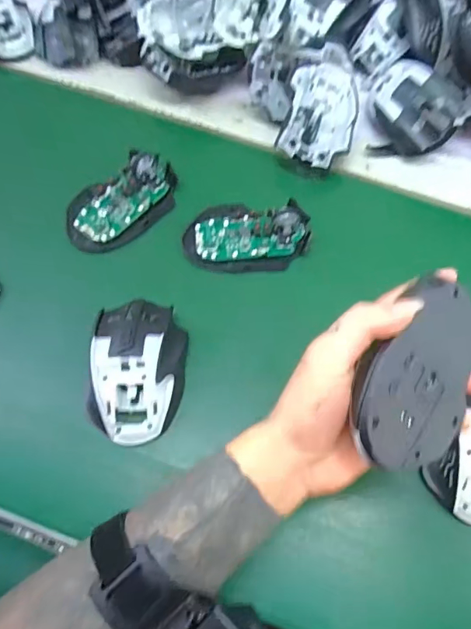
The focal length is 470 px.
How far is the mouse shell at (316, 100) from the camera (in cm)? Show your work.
Edges: (331, 44), (310, 170)
Actual span ≈ 12.7 cm
Span in pixels = √((331 − 310)² + (170 − 44)²) = 128 px
Distance from the camera = focal length × actual span / span in pixels = 470 × 12.7 / 128 = 46.6 cm
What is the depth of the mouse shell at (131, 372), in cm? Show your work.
Edges: (143, 299), (129, 447)
Actual span ≈ 11.6 cm
Span in pixels = √((143 − 129)² + (447 − 299)²) = 149 px
Distance from the camera = focal length × actual span / span in pixels = 470 × 11.6 / 149 = 36.6 cm
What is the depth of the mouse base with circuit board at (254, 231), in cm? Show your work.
Edges: (182, 243), (311, 232)
Actual span ≈ 11.8 cm
Span in pixels = √((311 − 182)² + (243 − 232)²) = 129 px
Distance from the camera = focal length × actual span / span in pixels = 470 × 11.8 / 129 = 43.0 cm
